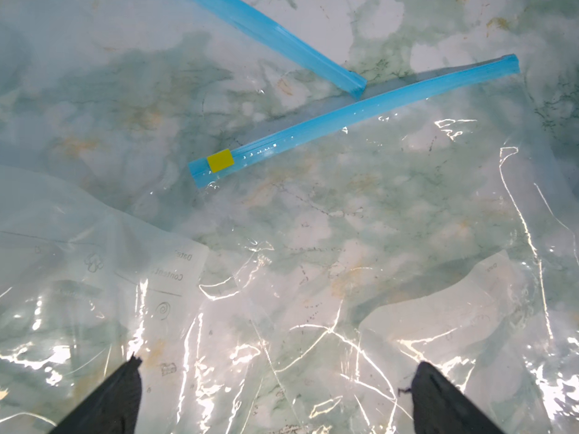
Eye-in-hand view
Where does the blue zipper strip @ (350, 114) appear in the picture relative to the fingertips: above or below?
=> The blue zipper strip @ (350, 114) appears above the fingertips in the picture.
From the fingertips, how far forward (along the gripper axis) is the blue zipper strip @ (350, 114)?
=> 15.5 centimetres ahead.
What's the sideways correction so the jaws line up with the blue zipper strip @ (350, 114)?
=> Best guess: 5.5 centimetres right.
